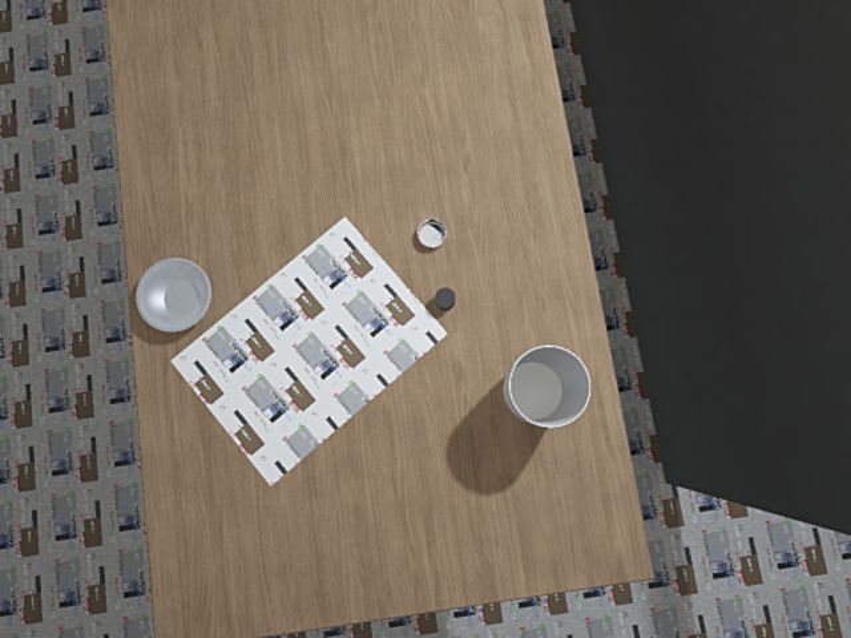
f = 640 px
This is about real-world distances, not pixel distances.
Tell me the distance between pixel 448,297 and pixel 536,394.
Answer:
7 in.
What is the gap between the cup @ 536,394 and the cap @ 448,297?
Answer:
4 in.
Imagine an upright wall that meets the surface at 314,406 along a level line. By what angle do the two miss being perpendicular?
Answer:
0 degrees.
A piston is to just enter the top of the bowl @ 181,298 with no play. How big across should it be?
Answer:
3 in.
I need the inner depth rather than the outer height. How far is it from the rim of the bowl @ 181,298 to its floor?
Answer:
1 in.
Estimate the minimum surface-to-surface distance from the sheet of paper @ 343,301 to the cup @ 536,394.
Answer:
4 in.
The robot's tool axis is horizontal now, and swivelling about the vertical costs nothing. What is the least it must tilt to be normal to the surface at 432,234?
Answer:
90 degrees.
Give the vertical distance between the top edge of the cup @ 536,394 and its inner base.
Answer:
5 in.
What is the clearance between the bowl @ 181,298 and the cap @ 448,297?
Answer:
11 in.
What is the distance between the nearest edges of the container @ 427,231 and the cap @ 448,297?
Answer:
2 in.
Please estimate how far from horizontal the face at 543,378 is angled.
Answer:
0 degrees.
